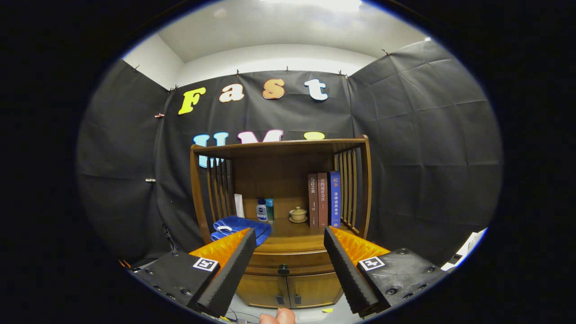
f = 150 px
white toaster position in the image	no white toaster visible
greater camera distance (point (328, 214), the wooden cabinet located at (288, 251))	point (328, 214)
